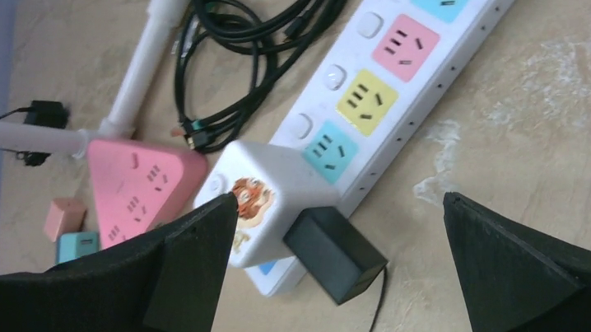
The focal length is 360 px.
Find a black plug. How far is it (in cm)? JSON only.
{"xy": [335, 254], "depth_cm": 18.5}
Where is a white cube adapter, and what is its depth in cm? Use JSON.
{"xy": [264, 195], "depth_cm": 18.8}
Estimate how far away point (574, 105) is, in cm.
19.8
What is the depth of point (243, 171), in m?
0.20
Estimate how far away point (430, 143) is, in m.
0.24
